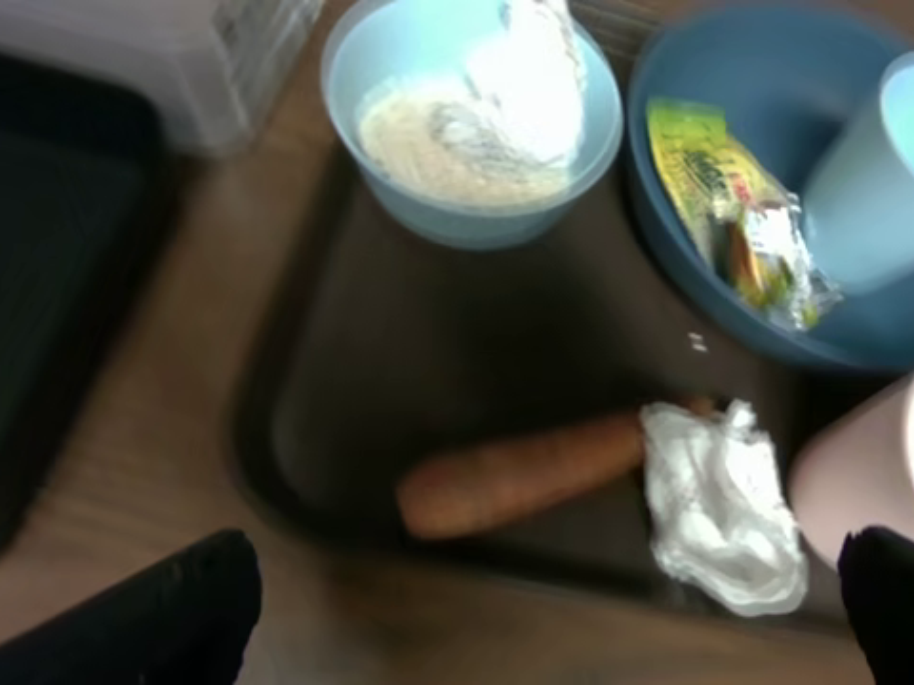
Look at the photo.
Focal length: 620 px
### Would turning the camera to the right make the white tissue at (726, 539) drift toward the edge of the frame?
no

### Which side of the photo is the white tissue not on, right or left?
left

